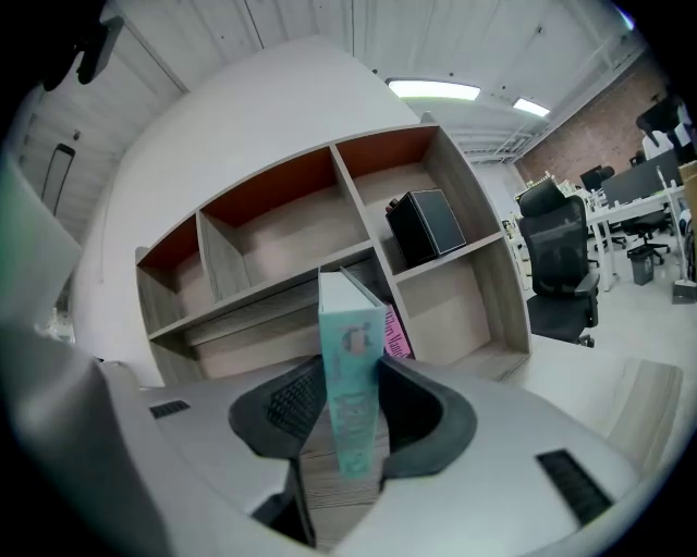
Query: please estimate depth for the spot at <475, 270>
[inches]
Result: The camera is 14.4 inches from the spot at <475, 270>.
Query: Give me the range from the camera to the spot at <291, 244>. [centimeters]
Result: That's 38.4 centimeters.
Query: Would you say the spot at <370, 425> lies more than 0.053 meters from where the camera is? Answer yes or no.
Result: yes
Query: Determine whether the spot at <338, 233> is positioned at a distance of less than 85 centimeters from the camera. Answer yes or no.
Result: yes
